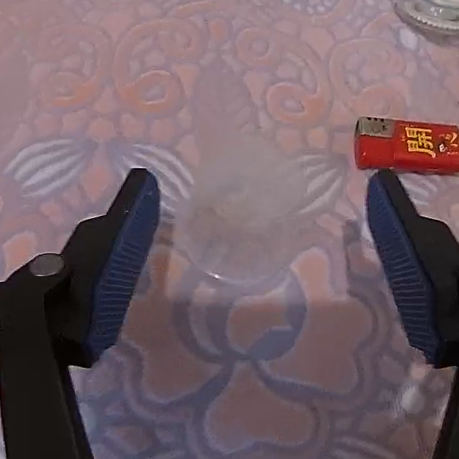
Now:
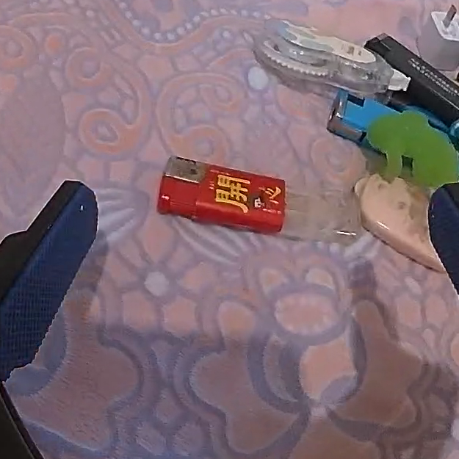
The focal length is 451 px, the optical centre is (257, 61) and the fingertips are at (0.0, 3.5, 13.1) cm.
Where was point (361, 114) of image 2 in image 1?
out of view
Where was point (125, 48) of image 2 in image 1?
[285, 24]
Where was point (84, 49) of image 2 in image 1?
[248, 30]
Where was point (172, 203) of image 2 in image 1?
[372, 158]
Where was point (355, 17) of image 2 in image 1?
out of view
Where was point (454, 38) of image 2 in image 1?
out of view
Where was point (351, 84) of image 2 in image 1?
out of view
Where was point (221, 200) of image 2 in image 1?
[413, 149]
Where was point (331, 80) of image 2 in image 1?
out of view
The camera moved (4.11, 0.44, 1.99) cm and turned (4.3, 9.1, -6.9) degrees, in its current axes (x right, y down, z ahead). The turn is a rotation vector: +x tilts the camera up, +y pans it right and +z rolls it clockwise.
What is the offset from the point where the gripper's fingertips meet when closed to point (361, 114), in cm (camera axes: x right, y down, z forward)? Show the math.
Match in image 1: out of view, so can't triangulate
Estimated depth ≈ 20.6 cm
Right of the camera = (x - centre x) · depth / focal length = (361 - 257) · 20.6 / 451 = 4.8 cm
Down from the camera = (y - centre y) · depth / focal length = (114 - 61) · 20.6 / 451 = 2.4 cm
From the fingertips = (right, down, depth) - fingertips = (4.8, 2.4, 20.6) - (0.0, 3.5, 13.1) = (4.8, -1.1, 7.5) cm
Would the fingertips close on that exact spot? no
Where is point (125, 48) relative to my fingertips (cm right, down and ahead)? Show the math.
Match in image 1: (285, 24)
Lens distortion: small
Without the rotation = (285, 24) rotated by (-4.3, -9.1, 6.9) degrees = (216, 57)
Disparity in x = 216 - 125 = 91 px
Pixels from centre = 216 - 257 = -41 px
Depth = (focal length · move right - pixels from centre · move ahead) / disparity = (451 · 4.11 - (-41) · 1.99) / 91 = (1853.61 - (-81.59)) / 91 = 1935.2 / 91 = 21.3 cm
Right of the camera ≈ -6.4 cm
Down from the camera ≈ -0.6 cm
From the fingertips = (right, down, depth) - fingertips = (-6.4, -0.6, 21.3) - (0.0, 3.5, 13.1) = (-6.4, -4.1, 8.2) cm
Would the fingertips close on that exact spot? no
